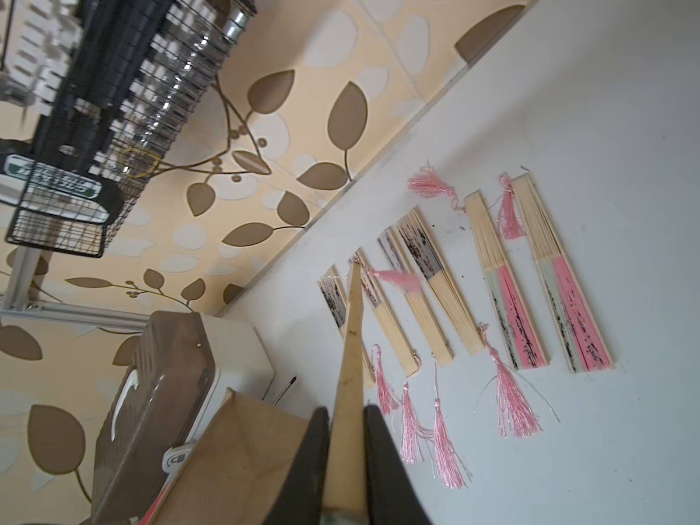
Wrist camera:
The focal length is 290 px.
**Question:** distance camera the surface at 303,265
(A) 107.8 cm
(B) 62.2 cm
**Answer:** (B)

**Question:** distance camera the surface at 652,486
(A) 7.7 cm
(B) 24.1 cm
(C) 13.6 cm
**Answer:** (B)

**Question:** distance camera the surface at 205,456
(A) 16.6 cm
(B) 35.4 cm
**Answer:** (B)

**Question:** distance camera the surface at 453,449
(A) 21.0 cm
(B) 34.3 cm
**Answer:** (B)

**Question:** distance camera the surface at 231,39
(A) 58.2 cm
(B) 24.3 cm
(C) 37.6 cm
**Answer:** (B)

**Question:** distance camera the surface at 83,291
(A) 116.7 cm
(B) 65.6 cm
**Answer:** (B)

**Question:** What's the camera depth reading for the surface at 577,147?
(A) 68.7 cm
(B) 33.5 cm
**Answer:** (B)

